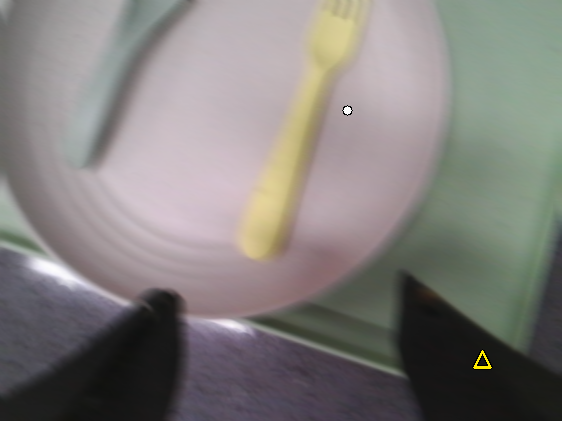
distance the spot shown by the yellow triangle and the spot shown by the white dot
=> 7.3in
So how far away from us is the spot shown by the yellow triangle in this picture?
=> 3.0in
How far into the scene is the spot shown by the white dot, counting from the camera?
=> 9.6in
